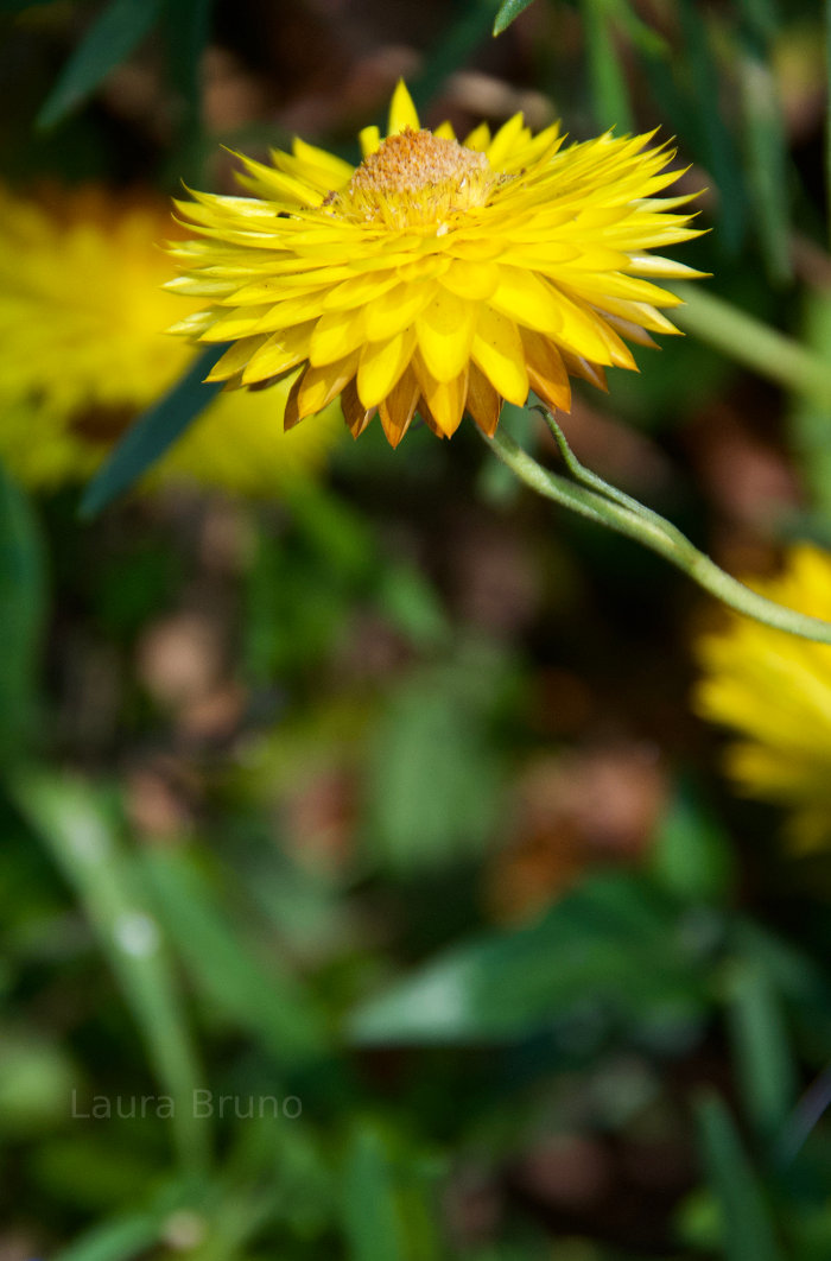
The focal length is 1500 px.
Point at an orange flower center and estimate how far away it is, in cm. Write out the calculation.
Location: (417, 182)
Edge pixels: (331, 200), (490, 169)
Size in pixels = sqrt((490 - 331)^2 + (200 - 169)^2) = 162 px
Physical size ≈ 1.6 cm
Depth = focal length * physical size / size in pixels = 1500 * 1.6 / 162 = 14.8 cm
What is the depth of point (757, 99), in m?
0.21
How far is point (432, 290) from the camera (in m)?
0.14
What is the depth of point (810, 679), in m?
0.19
